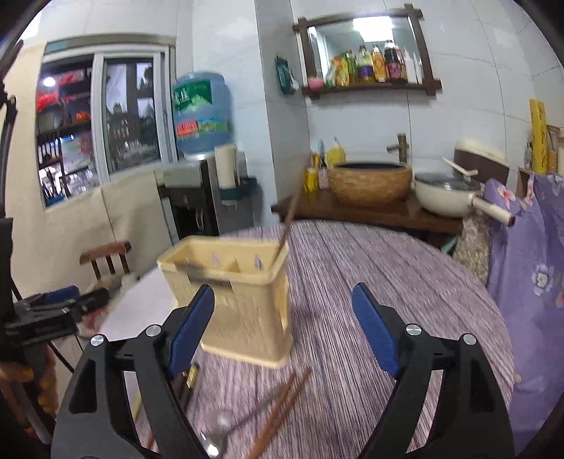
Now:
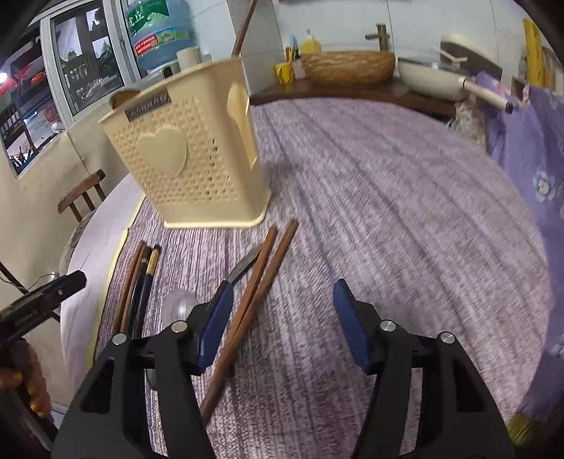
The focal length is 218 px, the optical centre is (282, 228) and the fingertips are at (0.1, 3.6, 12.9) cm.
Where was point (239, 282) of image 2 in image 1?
[266, 408]
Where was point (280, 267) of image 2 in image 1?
[296, 403]
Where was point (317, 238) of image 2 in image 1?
[324, 383]
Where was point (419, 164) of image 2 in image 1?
[416, 313]
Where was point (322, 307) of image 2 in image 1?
[321, 429]
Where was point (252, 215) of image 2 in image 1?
[277, 358]
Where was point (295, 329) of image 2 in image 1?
[302, 441]
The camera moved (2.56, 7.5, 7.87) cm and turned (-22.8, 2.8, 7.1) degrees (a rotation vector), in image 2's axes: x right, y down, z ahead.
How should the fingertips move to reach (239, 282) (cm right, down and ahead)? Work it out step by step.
Same point in image 1: (266, 408)
Lens distortion: too large to triangulate
Depth ≈ 17.0 cm
Right of the camera ≈ -3.5 cm
Down from the camera ≈ 4.4 cm
From the fingertips = (right, down, depth) - fingertips = (-3.5, 4.4, 17.0) - (0.1, 3.6, 12.9) = (-3.6, 0.8, 4.1) cm
Would closing now pinch that exact spot? no
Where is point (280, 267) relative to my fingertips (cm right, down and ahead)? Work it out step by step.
Same point in image 1: (296, 403)
Lens distortion: too large to triangulate
Depth ≈ 17.3 cm
Right of the camera = (x - centre x) × depth / focal length = (280 - 282) × 17.3 / 218 = -0.2 cm
Down from the camera = (y - centre y) × depth / focal length = (267 - 228) × 17.3 / 218 = 3.1 cm
From the fingertips = (right, down, depth) - fingertips = (-0.2, 3.1, 17.3) - (0.1, 3.6, 12.9) = (-0.3, -0.5, 4.4) cm
Would closing now pinch that exact spot? no
